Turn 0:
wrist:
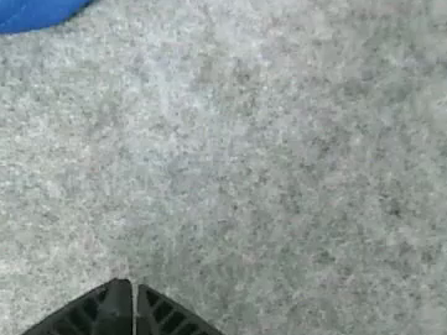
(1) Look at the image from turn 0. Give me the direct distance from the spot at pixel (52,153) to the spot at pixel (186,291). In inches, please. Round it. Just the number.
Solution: 2
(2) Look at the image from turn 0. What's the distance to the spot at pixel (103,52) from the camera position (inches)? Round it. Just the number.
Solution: 7
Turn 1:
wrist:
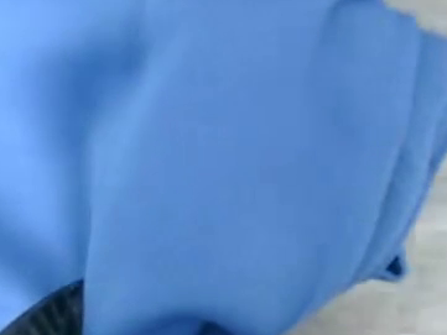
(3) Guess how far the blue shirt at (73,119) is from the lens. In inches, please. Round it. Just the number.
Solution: 5
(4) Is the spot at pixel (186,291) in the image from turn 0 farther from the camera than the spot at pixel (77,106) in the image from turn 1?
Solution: Yep
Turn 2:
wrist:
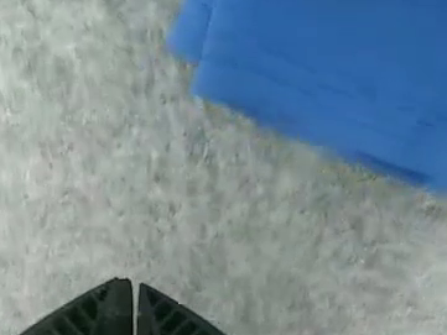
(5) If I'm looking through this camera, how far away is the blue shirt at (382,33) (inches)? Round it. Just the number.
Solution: 7
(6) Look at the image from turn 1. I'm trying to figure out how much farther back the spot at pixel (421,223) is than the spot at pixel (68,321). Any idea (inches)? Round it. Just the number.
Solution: 2
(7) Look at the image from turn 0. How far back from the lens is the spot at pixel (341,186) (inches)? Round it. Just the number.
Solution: 6
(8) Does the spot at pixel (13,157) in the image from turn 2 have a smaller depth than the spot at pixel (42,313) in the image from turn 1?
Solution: Nope
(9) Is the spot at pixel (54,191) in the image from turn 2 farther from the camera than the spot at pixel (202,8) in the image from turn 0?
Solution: Yep
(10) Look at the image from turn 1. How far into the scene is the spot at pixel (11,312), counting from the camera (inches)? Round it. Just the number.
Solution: 6
